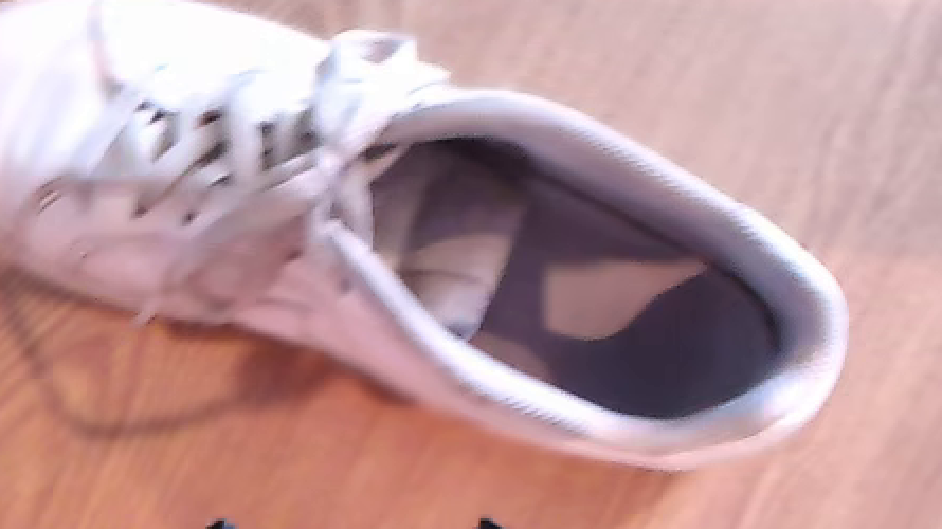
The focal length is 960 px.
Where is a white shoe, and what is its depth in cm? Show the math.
Location: (185, 159)
Edge pixels: (339, 359), (435, 68)
Size in pixels = sqrt((435 - 339)**2 + (359 - 68)**2) = 306 px
Physical size ~ 8.0 cm
Distance = focal length * physical size / size in pixels = 960 * 8.0 / 306 = 25.1 cm
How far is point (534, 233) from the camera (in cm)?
29.6
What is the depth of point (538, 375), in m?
0.295
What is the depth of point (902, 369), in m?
0.307
